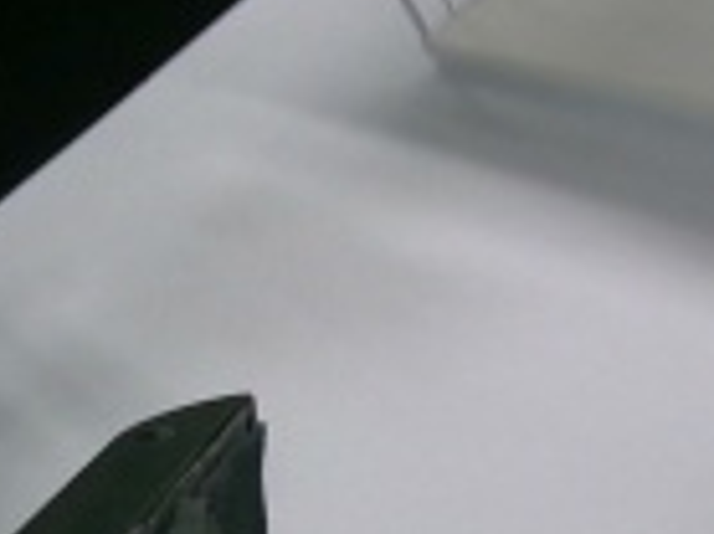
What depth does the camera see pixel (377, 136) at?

0.476 m

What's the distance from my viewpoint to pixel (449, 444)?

0.325 m

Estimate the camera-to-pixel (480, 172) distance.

0.419 m

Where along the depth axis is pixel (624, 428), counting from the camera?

0.294 m

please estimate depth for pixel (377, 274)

0.405 m

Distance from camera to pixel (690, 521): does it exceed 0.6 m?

no

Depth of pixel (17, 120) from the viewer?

1.027 m

